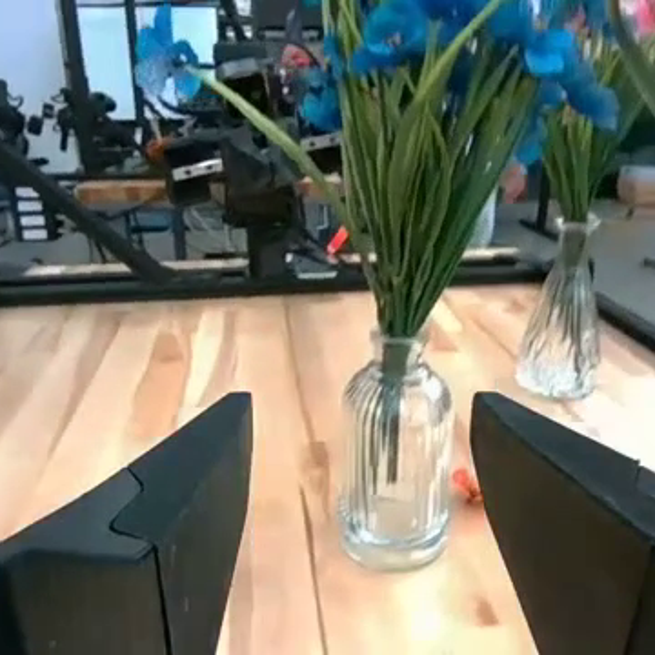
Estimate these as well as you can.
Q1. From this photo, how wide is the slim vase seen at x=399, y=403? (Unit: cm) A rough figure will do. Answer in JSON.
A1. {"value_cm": 6}

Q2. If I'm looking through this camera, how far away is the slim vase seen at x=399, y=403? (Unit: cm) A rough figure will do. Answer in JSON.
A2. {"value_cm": 30}

